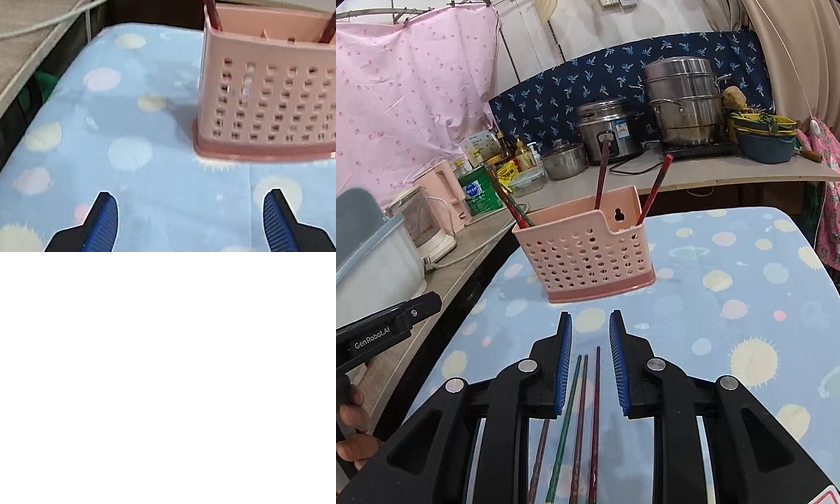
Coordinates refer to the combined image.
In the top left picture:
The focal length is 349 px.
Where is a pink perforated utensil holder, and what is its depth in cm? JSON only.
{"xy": [277, 92], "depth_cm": 30.8}
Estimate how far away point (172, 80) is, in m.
0.46
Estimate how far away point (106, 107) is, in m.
0.41
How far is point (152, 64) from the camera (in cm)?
48.4
